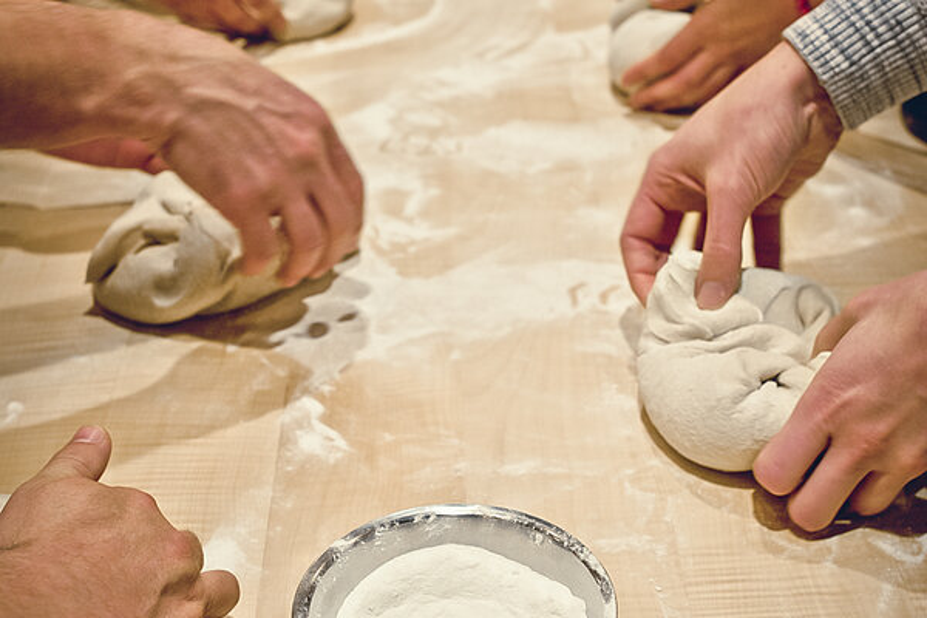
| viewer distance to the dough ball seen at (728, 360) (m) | 0.893 |
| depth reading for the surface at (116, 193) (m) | 1.188 |
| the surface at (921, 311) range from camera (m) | 0.812 |
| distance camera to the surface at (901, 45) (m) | 0.942 |
